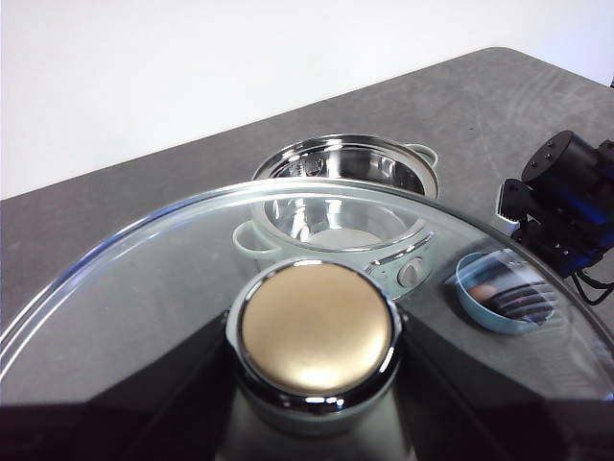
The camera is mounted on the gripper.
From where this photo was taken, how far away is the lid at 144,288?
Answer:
About 165 millimetres from the camera.
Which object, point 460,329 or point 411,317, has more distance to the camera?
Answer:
I think point 460,329.
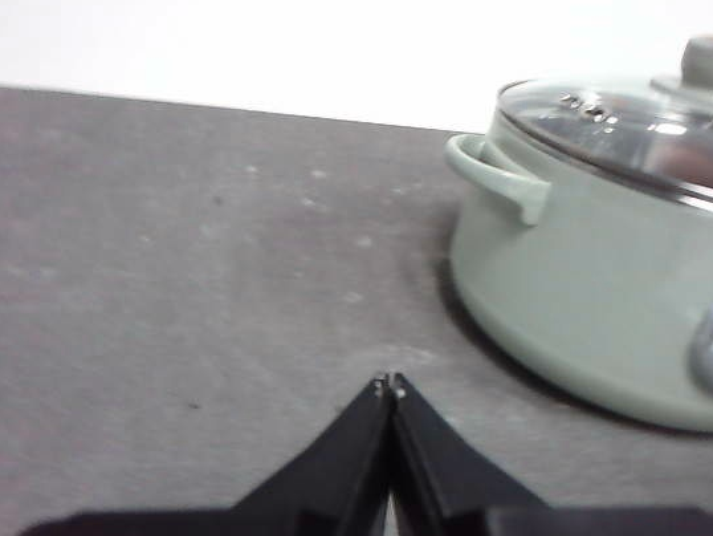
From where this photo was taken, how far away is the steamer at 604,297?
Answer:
About 288 millimetres from the camera.
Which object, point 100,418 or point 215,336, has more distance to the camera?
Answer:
I think point 215,336.
